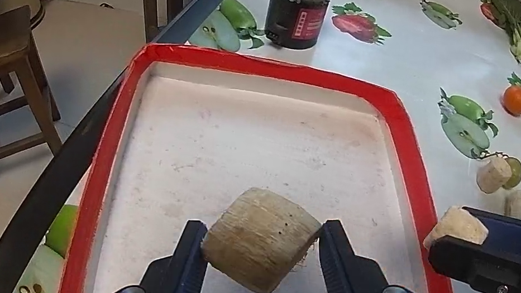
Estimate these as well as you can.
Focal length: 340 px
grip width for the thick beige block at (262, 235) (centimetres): 3
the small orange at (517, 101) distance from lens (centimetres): 32
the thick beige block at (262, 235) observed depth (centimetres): 10
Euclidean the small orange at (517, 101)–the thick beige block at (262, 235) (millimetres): 378
